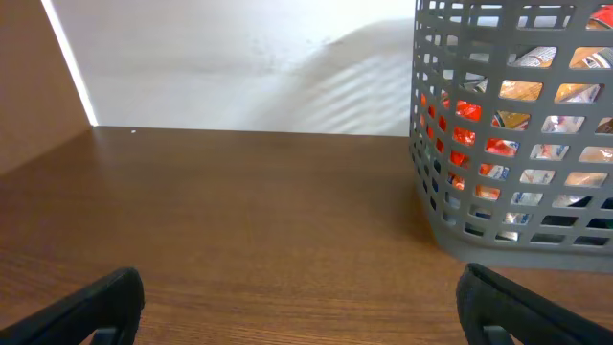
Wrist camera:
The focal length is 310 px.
**From where the camera stands, is the point at (570,229) or the point at (280,111) closer?**
point at (570,229)

**From where the camera stands, is the point at (343,123) or the point at (221,275) closer?**
point at (221,275)

**From where the camera stands, is the point at (238,290) or the point at (347,230) closer?**
point at (238,290)

**please estimate depth for the point at (595,293)
[mm] A rough figure will do.**
290

**Give an estimate of the distance between the point at (347,230) and the point at (238,290). [mm] A rough figure will do.**
143

**Now find how far the point at (280,111) is from the point at (570,229). [mm] A rough figure will do.**
482

